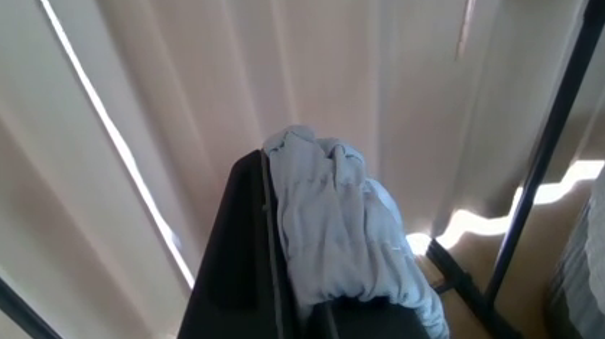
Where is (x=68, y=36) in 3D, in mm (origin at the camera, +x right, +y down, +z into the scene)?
(-250, -143, 486)

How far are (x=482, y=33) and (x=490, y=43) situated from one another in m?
0.035

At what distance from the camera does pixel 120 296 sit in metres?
0.913

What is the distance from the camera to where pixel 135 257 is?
2.676 feet

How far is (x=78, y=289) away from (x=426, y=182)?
0.748m

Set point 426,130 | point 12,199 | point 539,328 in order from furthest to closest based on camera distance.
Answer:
point 539,328 > point 426,130 > point 12,199

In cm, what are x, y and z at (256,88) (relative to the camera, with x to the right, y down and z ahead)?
(-7.0, -11.8, 69.6)

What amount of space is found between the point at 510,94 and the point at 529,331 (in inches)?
21.02

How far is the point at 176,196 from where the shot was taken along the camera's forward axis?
2.422 feet

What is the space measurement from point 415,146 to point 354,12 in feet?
1.210

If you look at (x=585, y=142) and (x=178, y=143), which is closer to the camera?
(x=178, y=143)

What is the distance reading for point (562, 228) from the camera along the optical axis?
50.54 inches

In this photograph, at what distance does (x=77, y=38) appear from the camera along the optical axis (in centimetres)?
48.9

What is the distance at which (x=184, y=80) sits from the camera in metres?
0.660

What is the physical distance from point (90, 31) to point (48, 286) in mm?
481

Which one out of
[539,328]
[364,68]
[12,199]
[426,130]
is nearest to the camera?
[12,199]

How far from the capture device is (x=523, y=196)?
2.770 ft

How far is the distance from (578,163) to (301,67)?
3.000ft

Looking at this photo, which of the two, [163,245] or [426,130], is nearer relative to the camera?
[163,245]

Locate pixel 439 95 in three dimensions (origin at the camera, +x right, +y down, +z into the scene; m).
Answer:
(0.245, -0.134, 0.908)

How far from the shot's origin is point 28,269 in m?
0.702

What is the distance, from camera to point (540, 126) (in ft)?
3.591

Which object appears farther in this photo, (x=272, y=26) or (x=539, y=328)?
(x=539, y=328)
